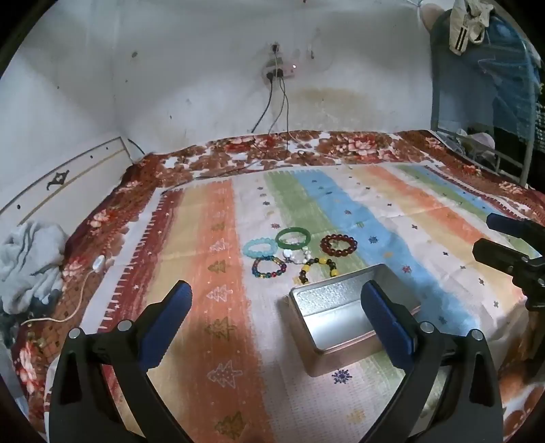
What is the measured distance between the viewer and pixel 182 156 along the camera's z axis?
0.967m

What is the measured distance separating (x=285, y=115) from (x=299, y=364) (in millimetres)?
1174

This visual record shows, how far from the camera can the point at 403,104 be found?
42.22 inches

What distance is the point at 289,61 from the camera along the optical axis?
90.1 centimetres

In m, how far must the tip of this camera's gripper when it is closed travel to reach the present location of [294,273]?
0.234

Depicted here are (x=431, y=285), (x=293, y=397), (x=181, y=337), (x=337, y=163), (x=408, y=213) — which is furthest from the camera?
(x=337, y=163)

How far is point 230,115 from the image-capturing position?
103.8 cm

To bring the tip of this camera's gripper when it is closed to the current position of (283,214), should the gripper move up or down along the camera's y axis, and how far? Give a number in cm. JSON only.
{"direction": "up", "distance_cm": 6.1}

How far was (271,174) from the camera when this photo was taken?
0.772 meters

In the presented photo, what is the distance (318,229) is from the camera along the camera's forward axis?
467 millimetres

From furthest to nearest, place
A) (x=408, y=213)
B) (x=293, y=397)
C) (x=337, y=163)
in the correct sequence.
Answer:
(x=337, y=163) → (x=408, y=213) → (x=293, y=397)

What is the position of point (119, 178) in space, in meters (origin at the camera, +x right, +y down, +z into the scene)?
(-0.816, -0.247, 0.848)

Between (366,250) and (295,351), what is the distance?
251mm

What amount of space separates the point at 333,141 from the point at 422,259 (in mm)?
856

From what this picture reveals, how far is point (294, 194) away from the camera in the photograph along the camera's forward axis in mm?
623

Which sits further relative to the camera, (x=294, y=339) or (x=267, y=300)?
(x=267, y=300)

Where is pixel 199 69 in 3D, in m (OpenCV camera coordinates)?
(-0.420, -0.857, 0.858)

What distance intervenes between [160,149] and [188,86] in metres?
0.410

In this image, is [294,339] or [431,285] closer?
[294,339]

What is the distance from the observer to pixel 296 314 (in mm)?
217

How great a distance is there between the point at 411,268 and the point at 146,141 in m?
1.373

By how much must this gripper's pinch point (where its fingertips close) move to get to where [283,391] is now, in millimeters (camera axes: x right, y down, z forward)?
(9, 152, 51)

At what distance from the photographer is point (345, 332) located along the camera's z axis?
24.3cm

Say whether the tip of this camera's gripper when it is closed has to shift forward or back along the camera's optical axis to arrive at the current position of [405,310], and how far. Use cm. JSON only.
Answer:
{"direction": "back", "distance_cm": 5.5}

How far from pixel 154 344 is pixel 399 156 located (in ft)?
4.065

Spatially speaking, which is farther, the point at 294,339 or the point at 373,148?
the point at 373,148

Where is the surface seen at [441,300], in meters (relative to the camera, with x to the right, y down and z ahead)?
(0.280, 0.127, 0.256)
